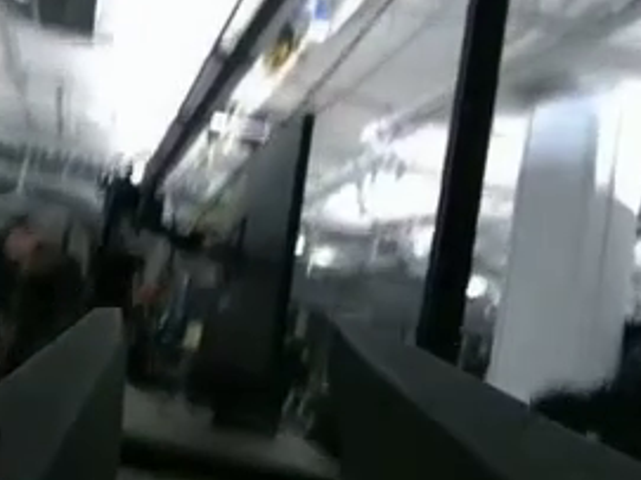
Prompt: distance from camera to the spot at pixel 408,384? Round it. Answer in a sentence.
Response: Relative to the camera, the spot at pixel 408,384 sits at a depth of 9 cm.

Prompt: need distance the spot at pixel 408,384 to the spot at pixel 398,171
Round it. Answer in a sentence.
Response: The distance from the spot at pixel 408,384 to the spot at pixel 398,171 is 457 cm.

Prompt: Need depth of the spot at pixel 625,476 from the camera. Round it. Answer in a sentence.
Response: Seen from the camera, the spot at pixel 625,476 lies at a depth of 7 cm.

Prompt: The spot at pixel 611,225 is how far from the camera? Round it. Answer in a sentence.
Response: The spot at pixel 611,225 has a depth from the camera of 408 cm.

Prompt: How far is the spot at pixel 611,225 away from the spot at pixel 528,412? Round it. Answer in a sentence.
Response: The straight-line distance between the spot at pixel 611,225 and the spot at pixel 528,412 is 423 cm.

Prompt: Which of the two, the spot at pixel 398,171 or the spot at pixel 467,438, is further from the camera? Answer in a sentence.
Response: Between the spot at pixel 398,171 and the spot at pixel 467,438, the one lying at greater depth is the spot at pixel 398,171.

